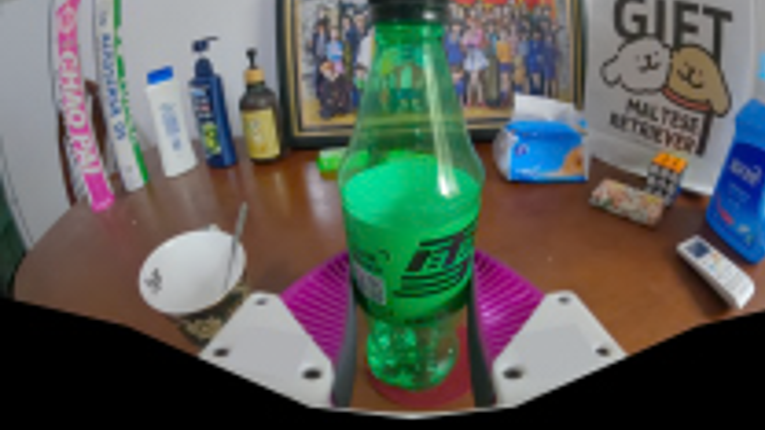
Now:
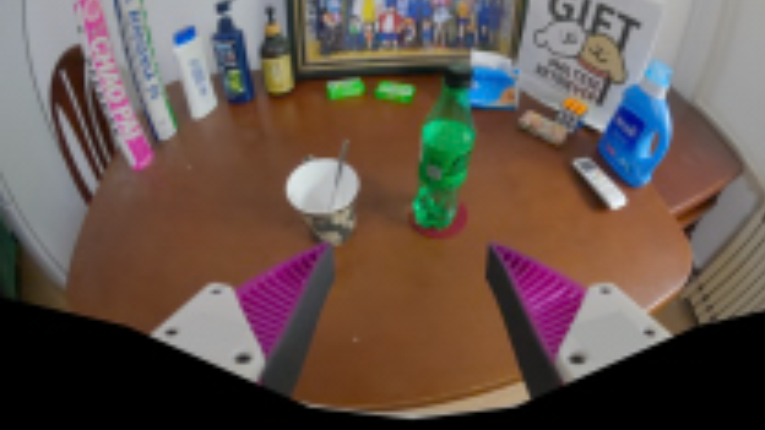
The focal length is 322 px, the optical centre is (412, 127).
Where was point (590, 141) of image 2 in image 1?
[695, 212]
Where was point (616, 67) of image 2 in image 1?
[715, 92]
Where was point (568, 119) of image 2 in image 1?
[662, 183]
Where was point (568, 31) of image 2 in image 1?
[645, 53]
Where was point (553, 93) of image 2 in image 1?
[637, 152]
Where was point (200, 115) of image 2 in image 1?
[173, 172]
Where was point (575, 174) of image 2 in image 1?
[683, 265]
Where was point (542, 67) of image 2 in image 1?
[618, 116]
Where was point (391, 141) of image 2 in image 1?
hidden
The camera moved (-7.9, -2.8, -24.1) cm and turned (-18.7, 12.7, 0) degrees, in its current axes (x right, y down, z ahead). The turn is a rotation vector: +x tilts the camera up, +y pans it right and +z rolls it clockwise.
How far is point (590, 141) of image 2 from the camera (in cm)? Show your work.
In image 1: (695, 212)
Lens distortion: too large to triangulate
Depth ≈ 65.3 cm
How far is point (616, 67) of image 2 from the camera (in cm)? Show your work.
In image 1: (715, 92)
Lens distortion: too large to triangulate
Depth ≈ 58.8 cm
